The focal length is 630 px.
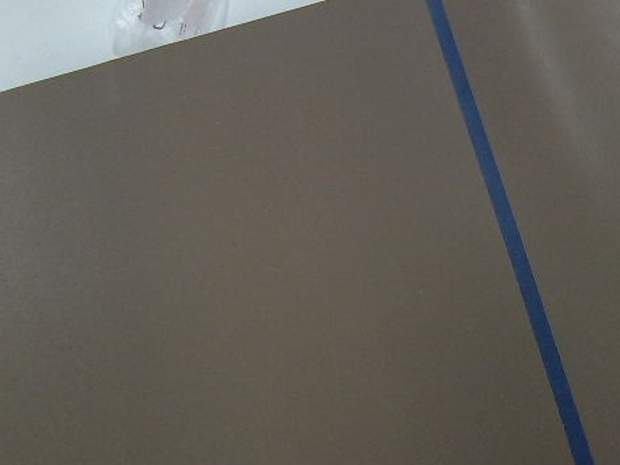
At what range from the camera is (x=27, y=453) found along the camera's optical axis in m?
0.393

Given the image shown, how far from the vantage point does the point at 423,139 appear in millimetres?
416

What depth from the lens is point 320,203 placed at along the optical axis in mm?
414

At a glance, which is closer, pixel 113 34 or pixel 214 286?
pixel 214 286

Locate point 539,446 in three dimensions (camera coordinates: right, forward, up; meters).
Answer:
(0.130, 0.353, -0.122)

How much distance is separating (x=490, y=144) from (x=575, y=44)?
3.54 inches

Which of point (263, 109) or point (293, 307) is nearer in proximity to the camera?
point (293, 307)

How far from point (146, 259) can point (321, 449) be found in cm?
16.8

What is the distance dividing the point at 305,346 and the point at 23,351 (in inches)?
7.36

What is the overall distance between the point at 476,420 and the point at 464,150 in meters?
0.170

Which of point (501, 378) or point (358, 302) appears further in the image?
point (358, 302)

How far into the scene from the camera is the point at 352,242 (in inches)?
15.86

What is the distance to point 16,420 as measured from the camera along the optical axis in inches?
15.74

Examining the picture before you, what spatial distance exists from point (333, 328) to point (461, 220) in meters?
0.105

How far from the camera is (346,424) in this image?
14.61 inches

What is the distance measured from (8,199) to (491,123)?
33.5cm

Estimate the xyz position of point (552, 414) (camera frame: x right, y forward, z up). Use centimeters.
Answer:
(13.9, 35.7, -10.4)

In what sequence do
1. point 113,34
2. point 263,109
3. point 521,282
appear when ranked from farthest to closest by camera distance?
point 113,34, point 263,109, point 521,282

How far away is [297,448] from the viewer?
371mm

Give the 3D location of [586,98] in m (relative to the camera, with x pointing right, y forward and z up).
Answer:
(0.178, 0.408, 0.086)

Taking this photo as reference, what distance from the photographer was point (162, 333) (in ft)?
1.323

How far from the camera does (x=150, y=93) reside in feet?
1.494

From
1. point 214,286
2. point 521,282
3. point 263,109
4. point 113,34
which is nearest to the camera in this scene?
point 521,282
